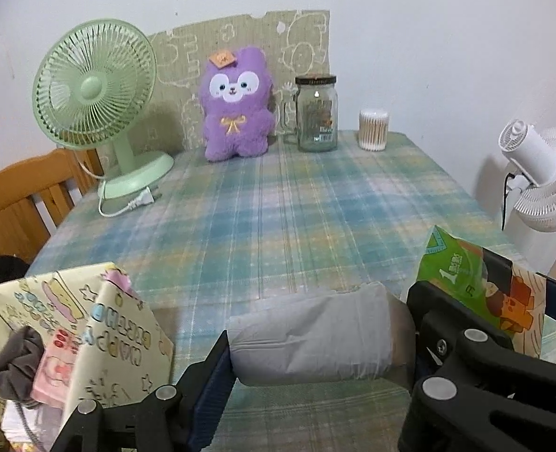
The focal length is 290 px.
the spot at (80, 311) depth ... 0.174 m
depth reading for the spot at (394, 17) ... 0.459 m
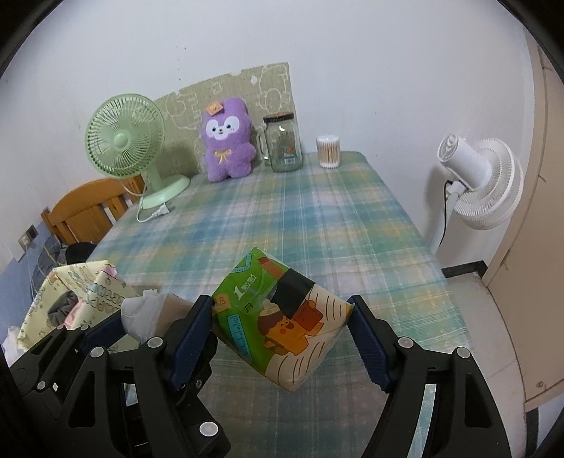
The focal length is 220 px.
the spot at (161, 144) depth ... 0.434 m
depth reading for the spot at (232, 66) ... 0.425 m
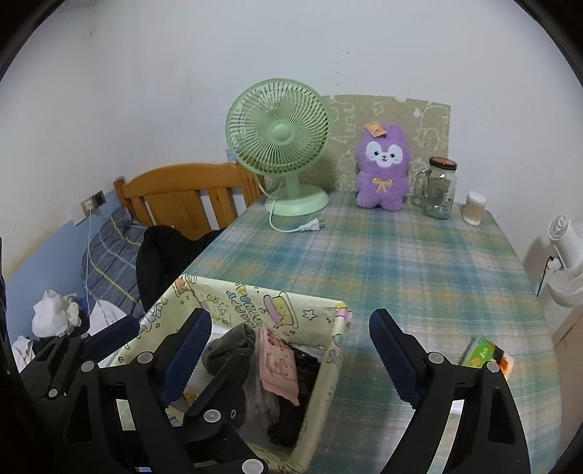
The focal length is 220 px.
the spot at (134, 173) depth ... 0.894 m
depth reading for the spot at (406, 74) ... 0.372 m
